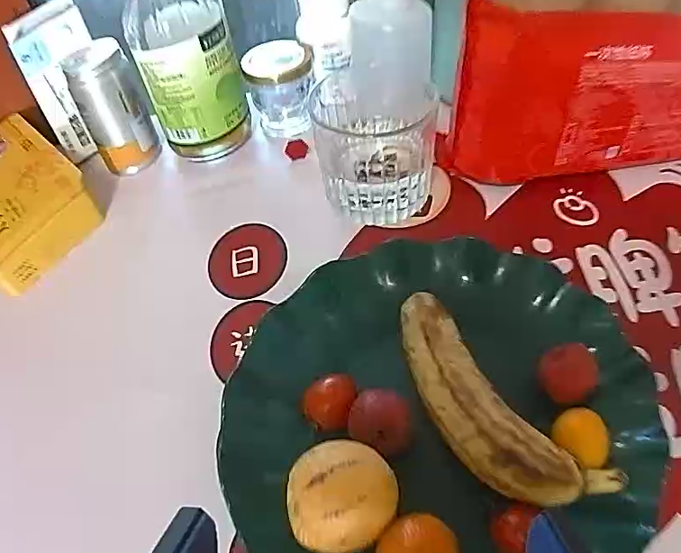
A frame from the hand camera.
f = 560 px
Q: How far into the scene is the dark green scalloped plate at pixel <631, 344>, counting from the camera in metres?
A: 0.285 m.
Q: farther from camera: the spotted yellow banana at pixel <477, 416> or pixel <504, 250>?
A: Pixel <504, 250>.
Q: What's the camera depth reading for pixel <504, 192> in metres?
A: 0.394 m.
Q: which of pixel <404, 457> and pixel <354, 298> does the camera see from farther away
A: Pixel <354, 298>.
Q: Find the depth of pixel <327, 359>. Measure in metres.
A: 0.311 m.
